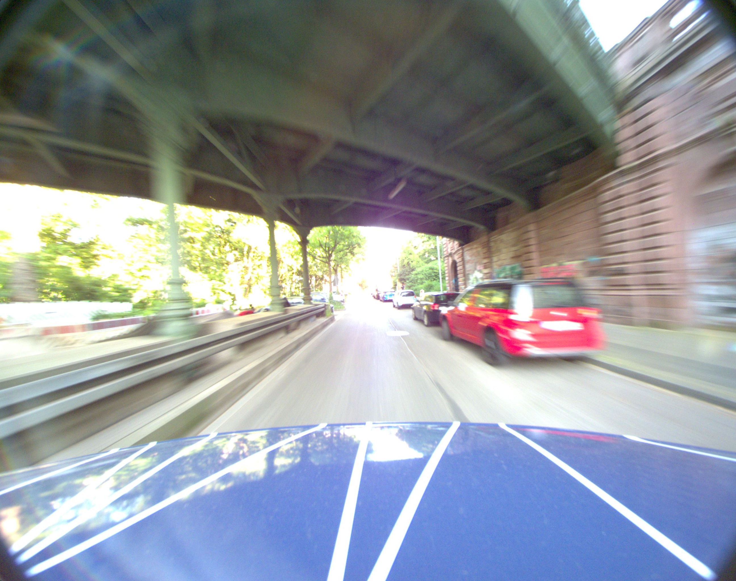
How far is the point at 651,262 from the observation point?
21.7 feet

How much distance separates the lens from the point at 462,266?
64.6 feet

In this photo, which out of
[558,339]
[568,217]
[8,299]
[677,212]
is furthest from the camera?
[8,299]

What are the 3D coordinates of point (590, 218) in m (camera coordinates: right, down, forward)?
(7.11, -2.41, 8.32)

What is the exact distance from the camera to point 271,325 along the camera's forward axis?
6.37 meters

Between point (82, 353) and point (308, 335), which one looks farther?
point (308, 335)

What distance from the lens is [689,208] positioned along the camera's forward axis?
19.5ft

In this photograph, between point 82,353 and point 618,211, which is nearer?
point 82,353

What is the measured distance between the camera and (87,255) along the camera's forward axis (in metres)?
27.9

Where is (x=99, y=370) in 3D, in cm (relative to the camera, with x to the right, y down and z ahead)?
(-262, 75, 252)

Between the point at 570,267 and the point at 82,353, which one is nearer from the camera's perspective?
the point at 82,353

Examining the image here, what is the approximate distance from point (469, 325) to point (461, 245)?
16.1 meters

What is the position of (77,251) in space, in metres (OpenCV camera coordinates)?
(-30.89, -4.43, 27.31)

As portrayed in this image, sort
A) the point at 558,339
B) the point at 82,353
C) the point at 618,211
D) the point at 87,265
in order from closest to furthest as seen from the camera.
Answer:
the point at 558,339
the point at 82,353
the point at 618,211
the point at 87,265

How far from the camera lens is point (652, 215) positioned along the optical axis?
646cm

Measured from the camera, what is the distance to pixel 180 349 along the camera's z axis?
3878 millimetres

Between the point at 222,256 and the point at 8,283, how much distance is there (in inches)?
772

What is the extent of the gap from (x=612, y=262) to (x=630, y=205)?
1.57 m

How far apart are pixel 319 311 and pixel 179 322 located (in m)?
8.71

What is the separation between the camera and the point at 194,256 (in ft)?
69.6

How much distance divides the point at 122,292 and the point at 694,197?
22853 millimetres

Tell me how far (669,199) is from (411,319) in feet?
33.5

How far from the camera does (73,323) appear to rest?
11543 mm
